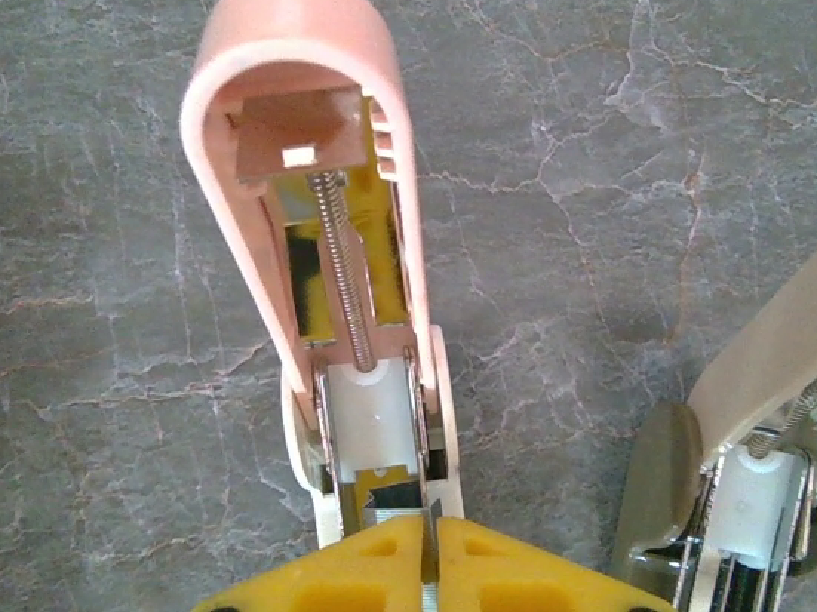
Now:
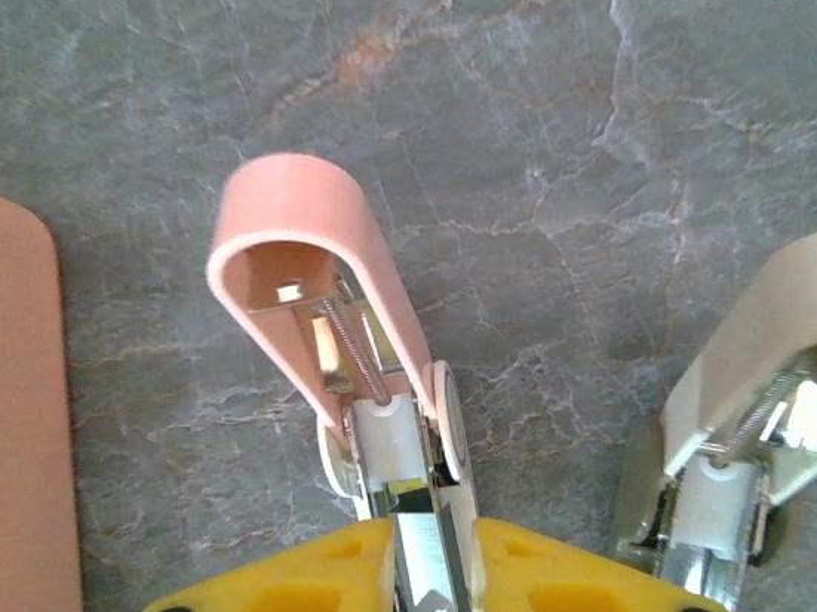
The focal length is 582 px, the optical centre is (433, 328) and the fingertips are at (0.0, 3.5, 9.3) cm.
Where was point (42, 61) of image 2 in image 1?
out of view
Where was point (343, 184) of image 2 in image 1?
[372, 13]
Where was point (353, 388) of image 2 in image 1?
[333, 345]
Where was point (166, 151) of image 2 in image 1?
[98, 62]
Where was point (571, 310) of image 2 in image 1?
[577, 282]
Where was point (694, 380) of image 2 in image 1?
[753, 348]
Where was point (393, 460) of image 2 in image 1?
[372, 442]
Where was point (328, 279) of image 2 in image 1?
[353, 141]
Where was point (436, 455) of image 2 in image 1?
[430, 438]
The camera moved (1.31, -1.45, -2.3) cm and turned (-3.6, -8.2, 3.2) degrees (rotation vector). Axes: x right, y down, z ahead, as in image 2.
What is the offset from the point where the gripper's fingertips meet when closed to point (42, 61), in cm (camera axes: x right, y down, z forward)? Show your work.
In image 1: out of view, so can't triangulate
Depth by eye ≈ 15.6 cm
Right of the camera ≈ -10.6 cm
Down from the camera ≈ -7.3 cm
Offset = (right, down, depth) − fingertips = (-10.6, -7.3, 15.6) − (0.0, 3.5, 9.3) = (-10.6, -10.8, 6.3) cm
If I closed now, would that point be between the fingertips? no
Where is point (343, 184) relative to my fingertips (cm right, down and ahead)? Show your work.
In image 1: (372, 13)
Lens distortion: small
With the camera's turn undone = (372, 13) rotated by (3.6, 8.2, -3.2) degrees = (436, -32)
Shift in y = -32 − 184 = -216 px
Pixels from centre = -32 − 328 = -360 px
Depth = (focal length × move down − pixels from centre × move ahead) / shift = (582 × (-1.45) − (-360) × (-2.3)) / (-216) = (-843.9 − 828) / (-216) = -1671.9 / (-216) = 7.7 cm
Right of the camera = (x − centre x) × depth / focal length = (343 − 433) × 7.7 / 582 = -1.2 cm
Down from the camera = (y − centre y) × depth / focal length = (184 − 328) × 7.7 / 582 = -1.9 cm
Offset = (right, down, depth) − fingertips = (-1.2, -1.9, 7.7) − (0.0, 3.5, 9.3) = (-1.2, -5.4, -1.6) cm
If I closed now, would that point be between the fingertips? no
